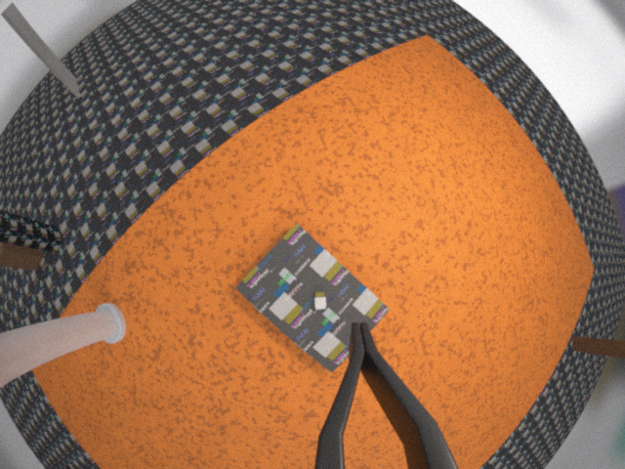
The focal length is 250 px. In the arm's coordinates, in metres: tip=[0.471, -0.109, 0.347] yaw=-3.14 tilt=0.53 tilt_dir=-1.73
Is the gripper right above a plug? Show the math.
Plug: pixel (319, 301)
Going straight down, the gripper lands at: (316, 297)
Error right in the picture ≈ 0.007 m
Error up in the picture ≈ -0.007 m
Picture right, in the arm's axes = (cos(yaw), sin(yaw)) = (cos(-3.14), sin(-3.14)) = (-1.000, -0.002)
Picture up, in the arm's axes = (-sin(yaw), cos(yaw)) = (0.002, -1.000)
Move = error right × picture right + error up × picture up = 0.007 × (-1.000, -0.002) + (-0.007) × (0.002, -1.000) = (-0.007, 0.007) m
Target = tip + move = (0.471, -0.109) + (-0.007, 0.007) = (0.464, -0.102) m
Length of the move = √((-0.007)² + 0.007²) = 0.010 m
Lined up (within 0.02 m)? 0.010 < 0.02, so yes
